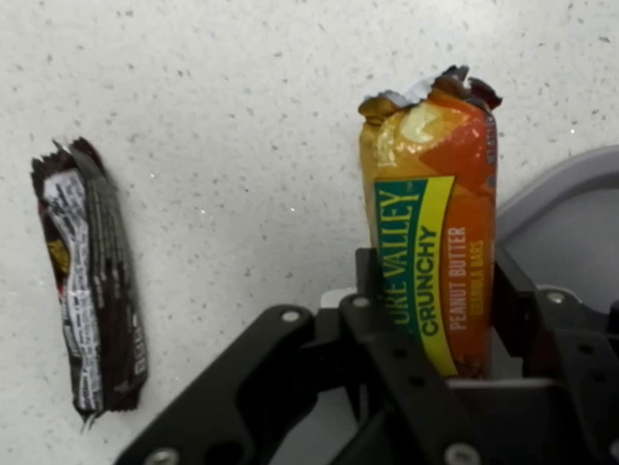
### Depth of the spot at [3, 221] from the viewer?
9.4 inches.

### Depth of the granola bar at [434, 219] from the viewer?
5.5 inches.

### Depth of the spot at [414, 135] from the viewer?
5.3 inches.

